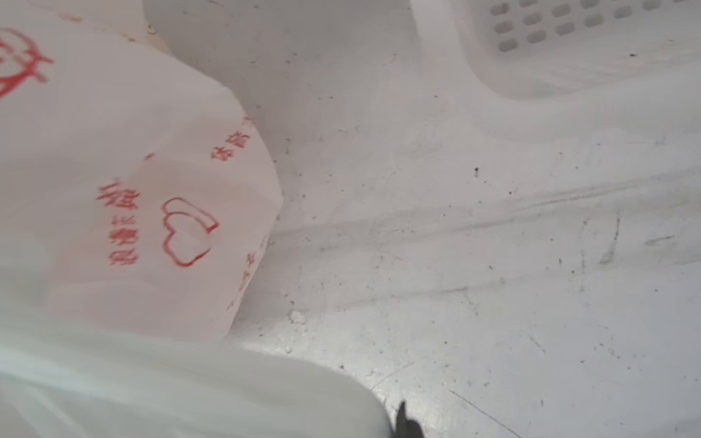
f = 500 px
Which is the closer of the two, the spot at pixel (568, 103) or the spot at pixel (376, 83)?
the spot at pixel (568, 103)
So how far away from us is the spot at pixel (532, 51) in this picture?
0.253 metres
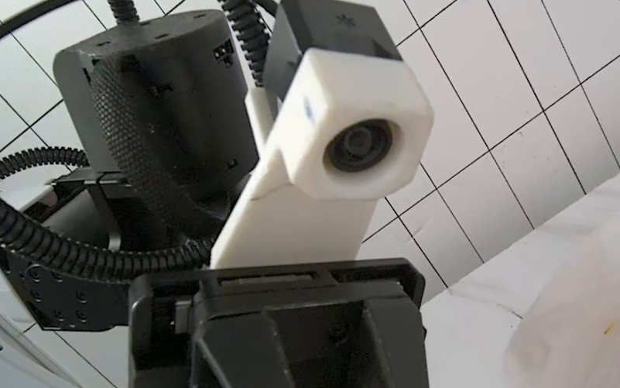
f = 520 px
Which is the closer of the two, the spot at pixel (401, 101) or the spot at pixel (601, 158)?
the spot at pixel (401, 101)
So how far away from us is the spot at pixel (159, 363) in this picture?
0.170 metres
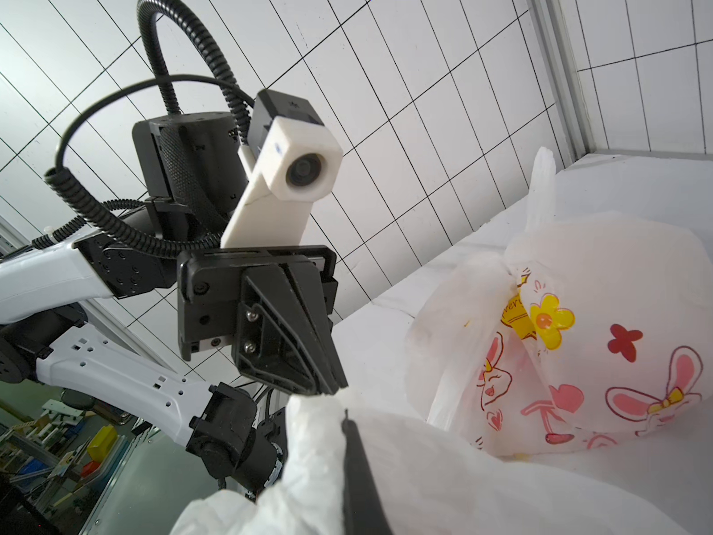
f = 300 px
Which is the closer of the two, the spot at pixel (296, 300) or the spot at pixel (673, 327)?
the spot at pixel (296, 300)
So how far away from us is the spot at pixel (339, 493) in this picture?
0.066 metres
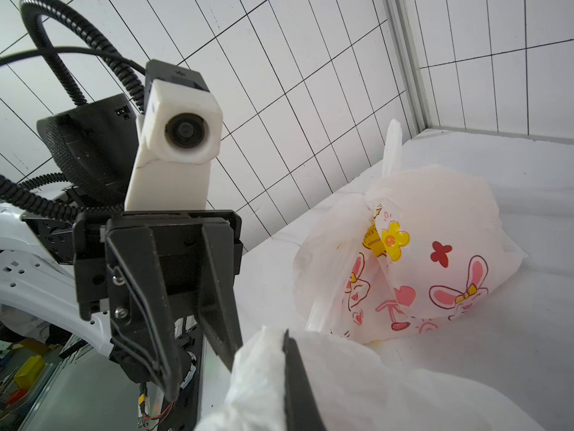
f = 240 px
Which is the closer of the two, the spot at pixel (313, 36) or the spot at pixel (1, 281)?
the spot at pixel (1, 281)
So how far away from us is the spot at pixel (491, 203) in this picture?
0.284 metres
